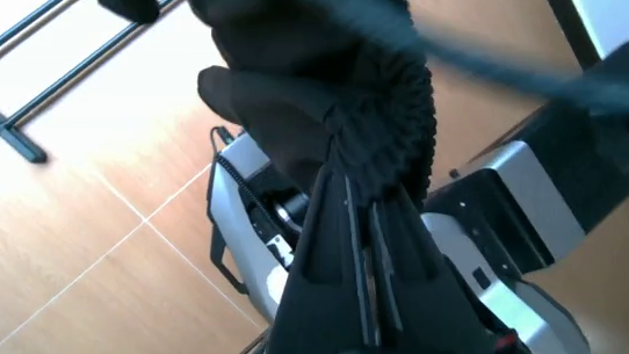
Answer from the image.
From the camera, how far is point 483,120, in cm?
145.9 centimeters
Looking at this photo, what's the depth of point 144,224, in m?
1.184 meters
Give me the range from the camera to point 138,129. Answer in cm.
114.3 centimeters
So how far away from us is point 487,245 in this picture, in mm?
423 millimeters
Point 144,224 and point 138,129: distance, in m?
0.293 meters
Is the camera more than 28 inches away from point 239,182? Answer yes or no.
Yes
